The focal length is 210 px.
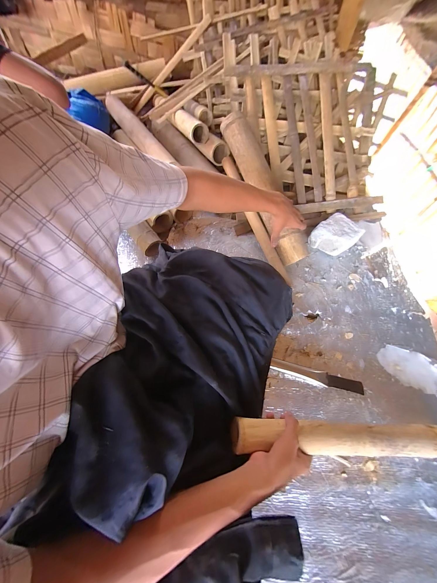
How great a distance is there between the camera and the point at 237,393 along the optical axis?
43.0 cm

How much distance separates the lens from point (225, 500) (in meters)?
0.306

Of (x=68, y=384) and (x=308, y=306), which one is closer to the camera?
(x=68, y=384)

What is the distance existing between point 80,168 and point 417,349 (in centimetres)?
85.0

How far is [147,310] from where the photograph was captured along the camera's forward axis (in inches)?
16.00

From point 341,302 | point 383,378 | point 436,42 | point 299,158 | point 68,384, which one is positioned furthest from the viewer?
point 436,42

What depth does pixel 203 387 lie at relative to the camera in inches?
16.57

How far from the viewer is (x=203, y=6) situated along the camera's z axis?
35.12 inches

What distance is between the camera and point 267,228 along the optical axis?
2.241ft

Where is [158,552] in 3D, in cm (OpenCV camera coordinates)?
(-7.5, 32.2, 25.9)

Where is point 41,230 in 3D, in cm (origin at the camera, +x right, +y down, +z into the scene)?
(-16.5, -5.7, 19.6)

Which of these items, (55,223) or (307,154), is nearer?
(55,223)

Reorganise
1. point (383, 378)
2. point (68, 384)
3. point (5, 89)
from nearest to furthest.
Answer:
point (5, 89) < point (68, 384) < point (383, 378)

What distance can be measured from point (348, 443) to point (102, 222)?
1.850 feet

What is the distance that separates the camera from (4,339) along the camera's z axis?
0.196m

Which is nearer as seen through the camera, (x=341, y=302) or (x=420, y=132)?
(x=341, y=302)

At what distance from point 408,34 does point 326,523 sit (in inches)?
112.55

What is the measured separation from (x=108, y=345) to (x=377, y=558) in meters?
0.642

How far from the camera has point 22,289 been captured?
0.208 m

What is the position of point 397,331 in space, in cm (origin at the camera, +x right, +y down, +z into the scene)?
(52.6, 11.9, 61.9)

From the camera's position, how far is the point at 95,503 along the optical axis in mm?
258

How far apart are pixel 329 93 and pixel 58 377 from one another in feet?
3.667

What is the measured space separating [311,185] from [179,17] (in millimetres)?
1112
